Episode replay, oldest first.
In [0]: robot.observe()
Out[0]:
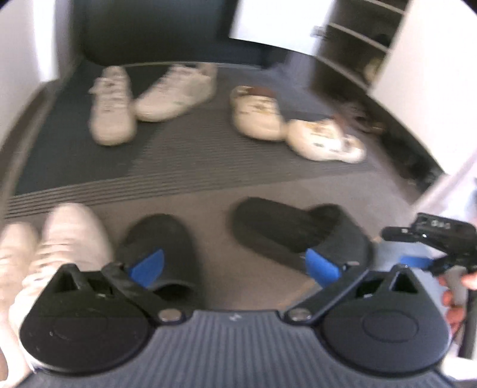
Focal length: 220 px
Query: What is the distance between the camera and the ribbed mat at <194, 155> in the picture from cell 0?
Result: 0.432 meters
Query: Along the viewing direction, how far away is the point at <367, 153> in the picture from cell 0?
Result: 0.609 meters
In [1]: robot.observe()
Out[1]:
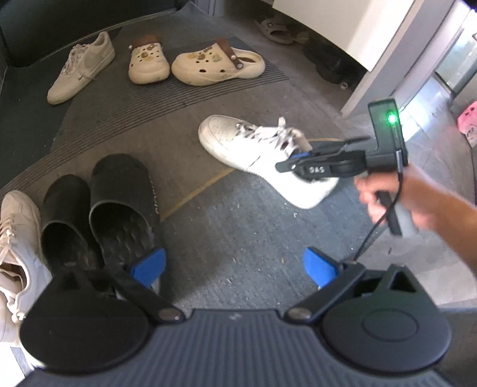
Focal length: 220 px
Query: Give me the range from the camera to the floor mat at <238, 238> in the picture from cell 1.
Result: 0.370 meters
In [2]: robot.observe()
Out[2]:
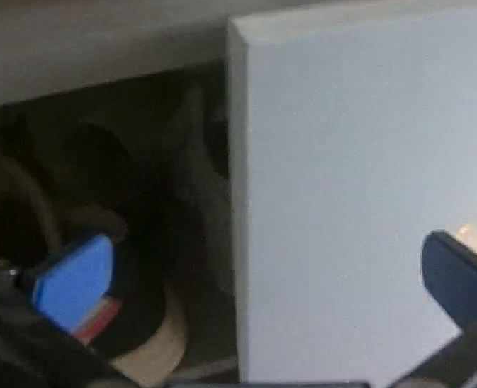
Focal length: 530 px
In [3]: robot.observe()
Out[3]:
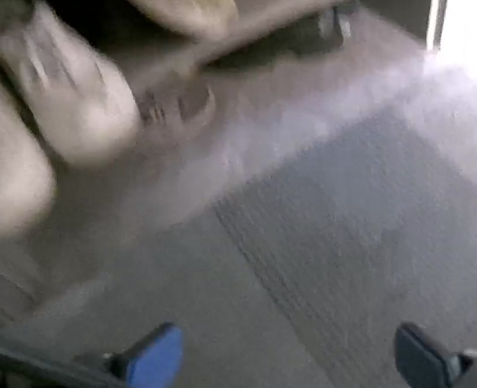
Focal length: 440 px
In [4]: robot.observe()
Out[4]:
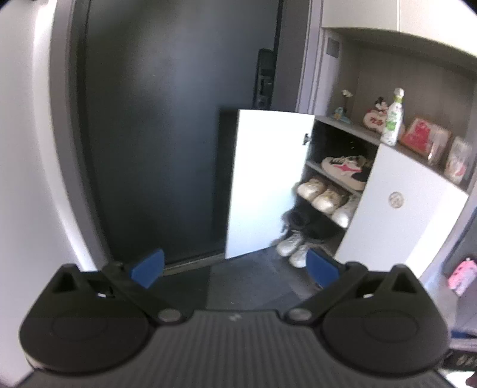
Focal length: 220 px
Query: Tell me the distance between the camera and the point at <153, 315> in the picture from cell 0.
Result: 0.058 meters
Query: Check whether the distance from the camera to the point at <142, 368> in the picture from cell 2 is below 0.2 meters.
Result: no
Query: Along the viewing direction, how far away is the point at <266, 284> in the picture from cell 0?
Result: 0.305 meters
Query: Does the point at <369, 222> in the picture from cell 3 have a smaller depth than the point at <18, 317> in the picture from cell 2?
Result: no
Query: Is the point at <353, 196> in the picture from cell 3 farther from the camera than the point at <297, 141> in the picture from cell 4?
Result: no
